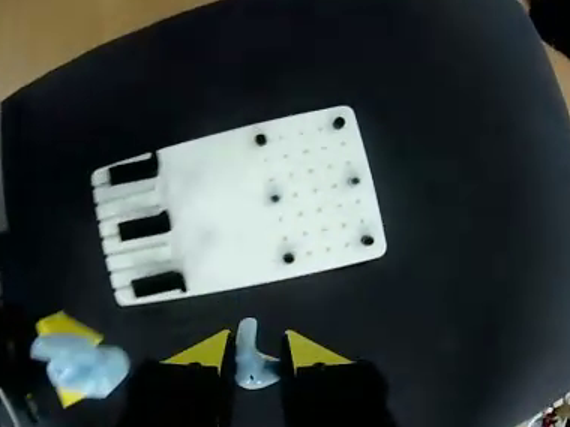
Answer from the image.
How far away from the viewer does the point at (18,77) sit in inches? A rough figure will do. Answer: 43 inches.
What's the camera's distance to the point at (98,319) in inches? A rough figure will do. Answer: 13 inches.
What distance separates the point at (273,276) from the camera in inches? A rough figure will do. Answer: 12 inches.
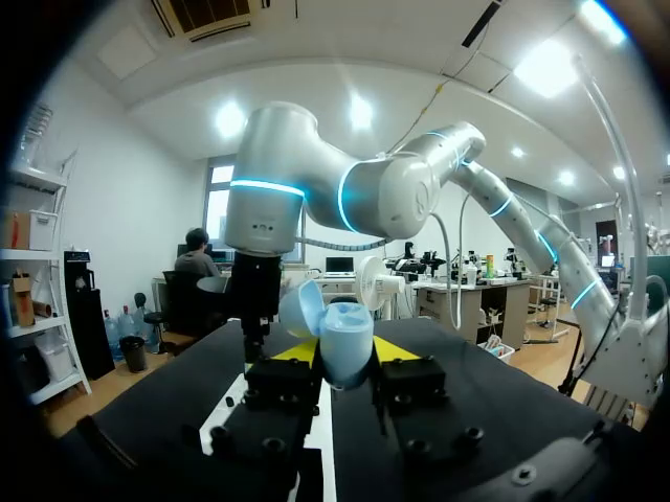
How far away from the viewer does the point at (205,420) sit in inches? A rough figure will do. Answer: 7 inches.
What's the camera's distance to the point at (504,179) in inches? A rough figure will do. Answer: 121 inches.
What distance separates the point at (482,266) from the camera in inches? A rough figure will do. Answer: 78 inches.
